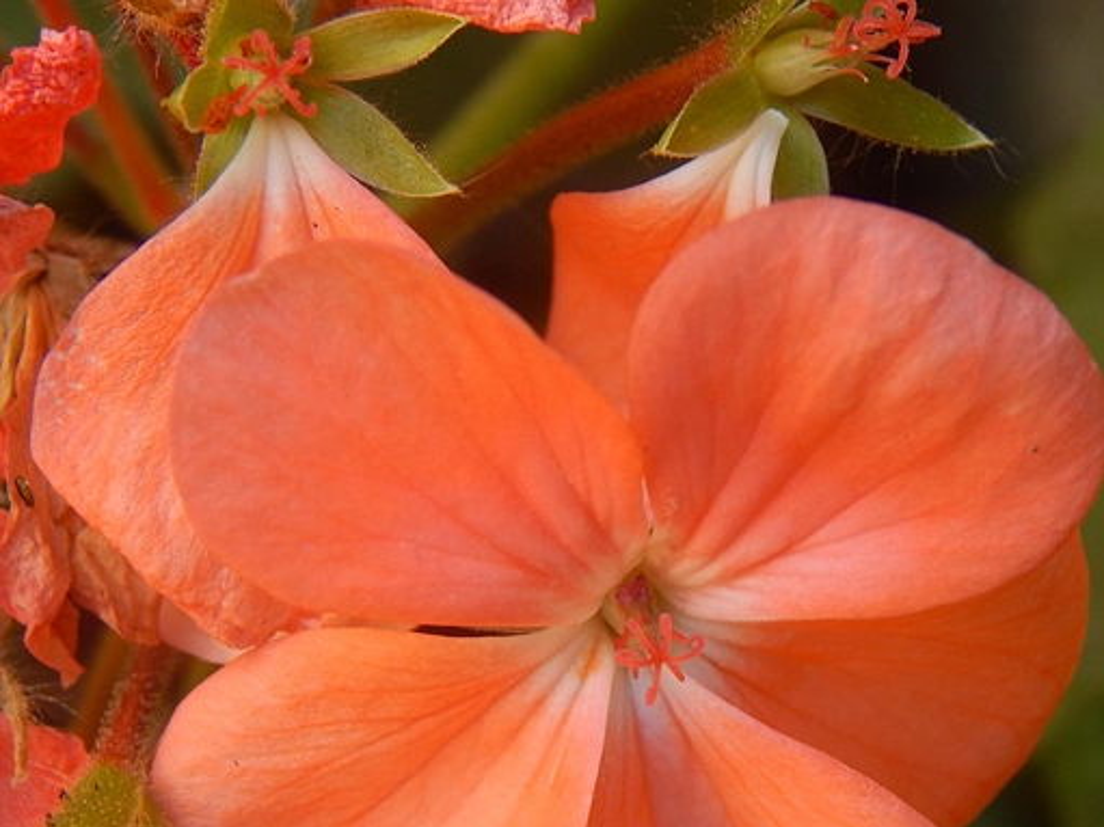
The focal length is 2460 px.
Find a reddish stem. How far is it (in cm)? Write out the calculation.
Pixel: (575, 141)
Opposite edges: (420, 232), (731, 48)
Span in the image = √((731 - 420)² + (232 - 48)²) = 361 px
Physical span ≈ 1.7 cm
Distance = focal length × physical span / span in the image = 2460 × 1.7 / 361 = 11.6 cm
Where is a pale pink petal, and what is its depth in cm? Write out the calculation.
Pixel: (143, 353)
Opposite edges: (117, 547), (277, 115)
Span in the image = √((277 - 117)² + (547 - 115)²) = 461 px
Physical span ≈ 1.9 cm
Distance = focal length × physical span / span in the image = 2460 × 1.9 / 461 = 10.1 cm
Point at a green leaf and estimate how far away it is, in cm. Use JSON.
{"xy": [891, 113], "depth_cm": 10.9}
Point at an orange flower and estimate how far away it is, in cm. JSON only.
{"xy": [660, 679], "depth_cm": 10.8}
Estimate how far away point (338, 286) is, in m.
0.09
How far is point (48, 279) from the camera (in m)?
0.11
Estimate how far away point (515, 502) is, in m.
0.10
